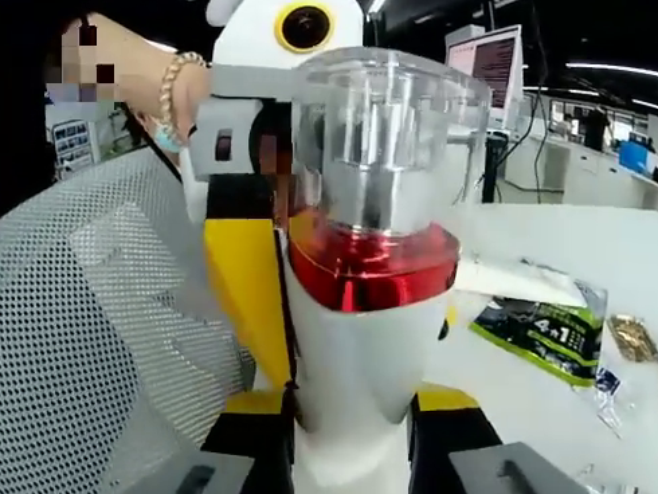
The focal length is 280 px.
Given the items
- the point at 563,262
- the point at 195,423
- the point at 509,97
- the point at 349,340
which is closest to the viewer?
the point at 349,340

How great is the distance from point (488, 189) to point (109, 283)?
801 millimetres

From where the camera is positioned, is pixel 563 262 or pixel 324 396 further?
pixel 563 262

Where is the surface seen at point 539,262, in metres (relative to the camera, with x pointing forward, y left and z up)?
(0.274, -0.251, -0.015)

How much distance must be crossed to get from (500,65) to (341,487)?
0.70 meters

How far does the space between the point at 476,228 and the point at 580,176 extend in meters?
2.65

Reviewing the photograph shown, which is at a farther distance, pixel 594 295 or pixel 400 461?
pixel 594 295

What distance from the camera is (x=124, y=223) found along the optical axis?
0.16 m

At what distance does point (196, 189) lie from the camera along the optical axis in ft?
0.36

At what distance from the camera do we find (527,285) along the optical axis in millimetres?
213

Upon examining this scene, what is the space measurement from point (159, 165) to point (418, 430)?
23.4 centimetres

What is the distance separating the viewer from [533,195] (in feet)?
8.89

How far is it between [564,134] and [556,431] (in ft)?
15.04

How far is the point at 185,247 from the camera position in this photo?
204 millimetres

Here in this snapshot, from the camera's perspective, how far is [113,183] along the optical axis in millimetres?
155

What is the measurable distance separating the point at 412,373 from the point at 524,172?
3693mm

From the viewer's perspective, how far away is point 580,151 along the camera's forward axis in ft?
5.79

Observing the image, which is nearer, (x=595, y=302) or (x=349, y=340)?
(x=349, y=340)

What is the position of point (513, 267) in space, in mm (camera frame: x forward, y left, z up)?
(235, -180, -19)

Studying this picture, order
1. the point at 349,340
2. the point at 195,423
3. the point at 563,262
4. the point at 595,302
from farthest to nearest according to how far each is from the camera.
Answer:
1. the point at 563,262
2. the point at 595,302
3. the point at 195,423
4. the point at 349,340

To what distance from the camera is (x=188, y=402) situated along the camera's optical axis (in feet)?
0.51

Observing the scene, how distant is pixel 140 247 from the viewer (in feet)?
0.56

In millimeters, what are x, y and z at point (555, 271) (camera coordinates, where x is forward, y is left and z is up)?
(254, -263, -26)
